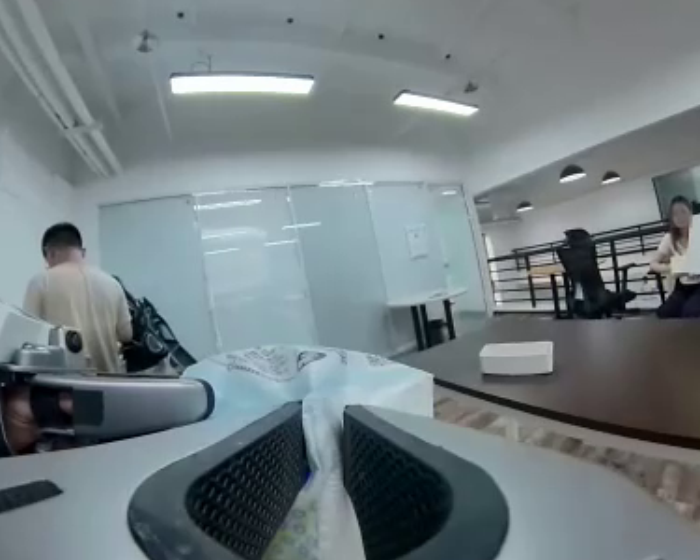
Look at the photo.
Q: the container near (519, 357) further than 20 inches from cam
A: yes
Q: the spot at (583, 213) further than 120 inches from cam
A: yes
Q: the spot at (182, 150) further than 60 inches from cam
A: yes
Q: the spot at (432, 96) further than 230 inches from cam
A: no
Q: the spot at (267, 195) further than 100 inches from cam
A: yes
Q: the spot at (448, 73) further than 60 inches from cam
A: yes
